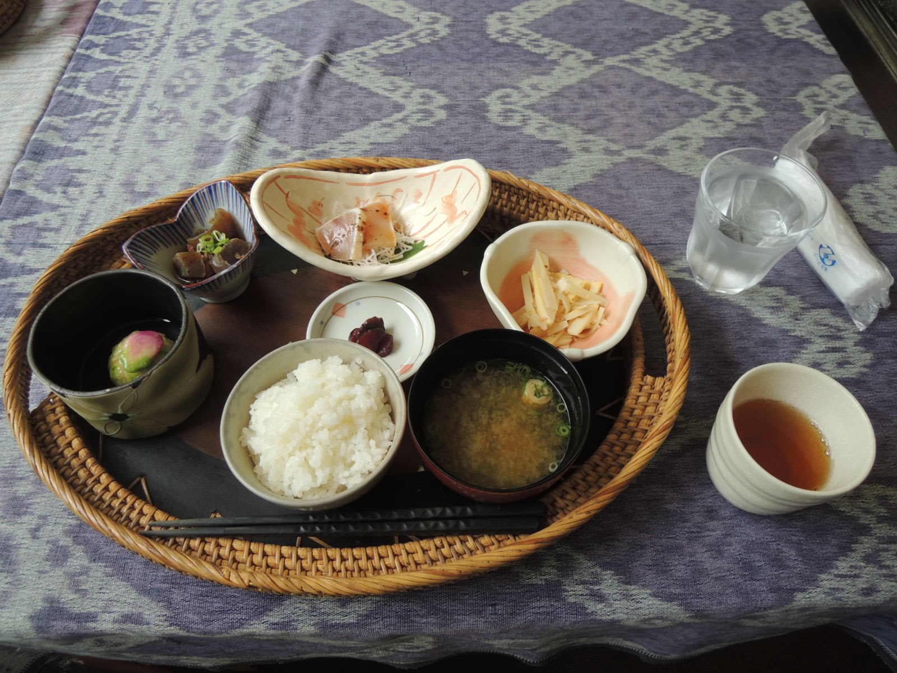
The white rice bowl at [320, 429] vs the pink-rimmed ceramic bowl at [406, 193]: is the first one nearer the camera? Answer yes or no.
Answer: yes
Length of the straight line joining the black chopsticks at [366, 523] and the white ceramic teacup at [813, 406]?
Answer: 25.1 centimetres
Camera distance of the glass of water at [751, 217]?
Answer: 46.5 centimetres
How far is the white ceramic teacup at [813, 406] from where the picture was taken?
Answer: 36.7 centimetres
